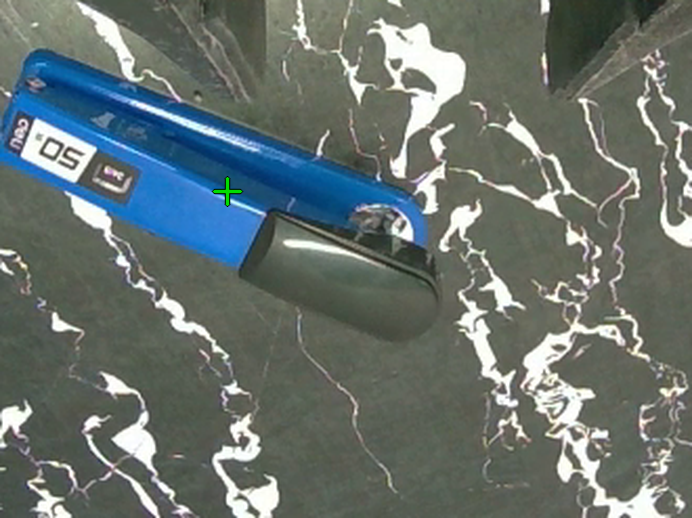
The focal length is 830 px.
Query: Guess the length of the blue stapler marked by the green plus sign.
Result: 5.5 inches.
